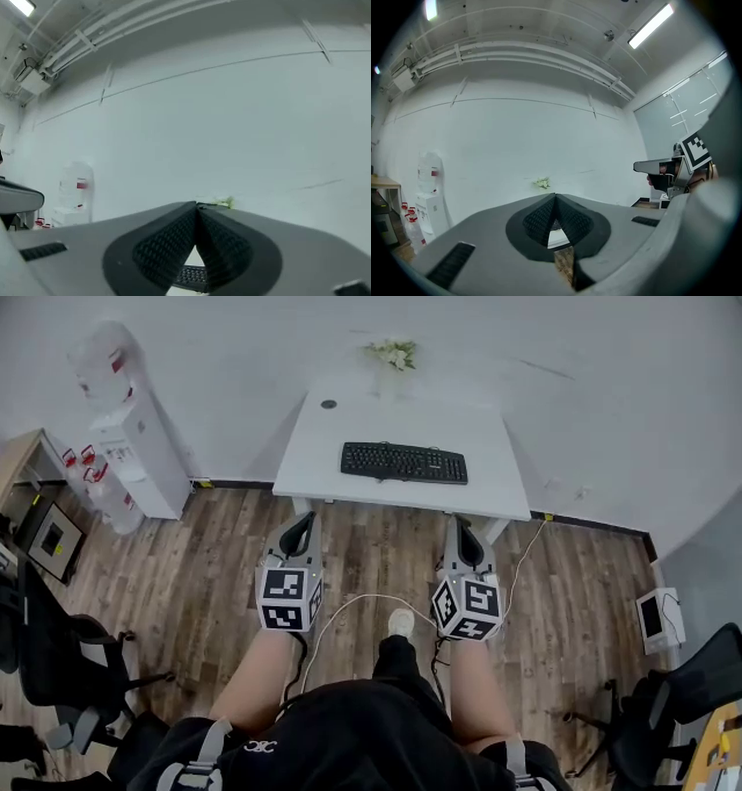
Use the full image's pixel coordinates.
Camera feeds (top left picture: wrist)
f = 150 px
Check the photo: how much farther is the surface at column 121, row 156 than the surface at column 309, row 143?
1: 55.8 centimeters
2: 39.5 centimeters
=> 1: 55.8 centimeters
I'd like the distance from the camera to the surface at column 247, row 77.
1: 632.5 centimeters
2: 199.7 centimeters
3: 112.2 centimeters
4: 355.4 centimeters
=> 3: 112.2 centimeters
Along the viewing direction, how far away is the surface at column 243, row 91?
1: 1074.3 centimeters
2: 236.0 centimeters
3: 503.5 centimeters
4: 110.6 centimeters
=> 4: 110.6 centimeters
